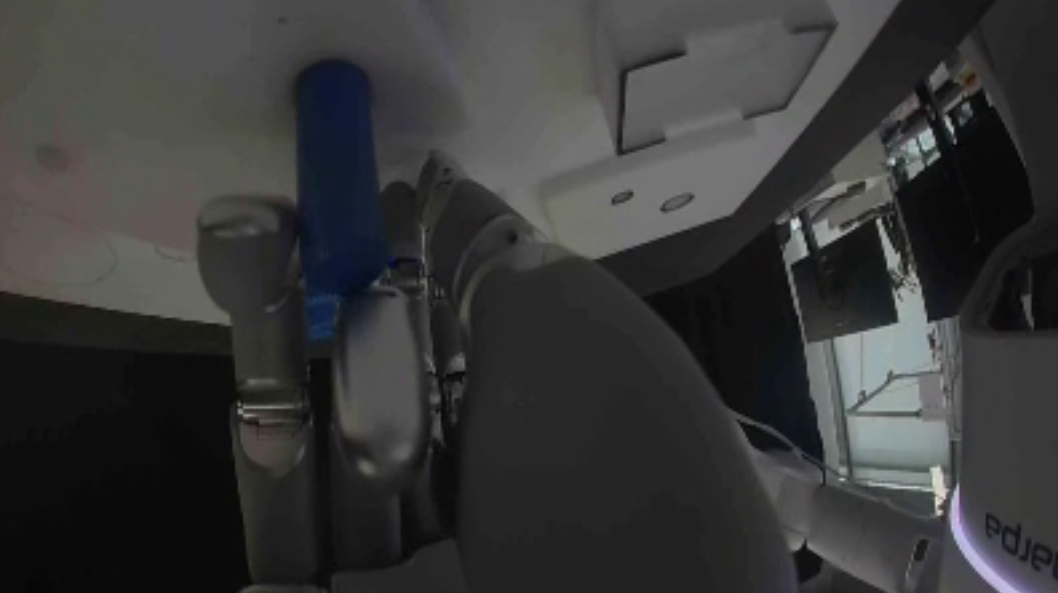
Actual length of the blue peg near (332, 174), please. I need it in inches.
1.6 inches or so.
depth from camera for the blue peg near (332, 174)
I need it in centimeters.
It's roughly 5.9 centimeters from the lens.
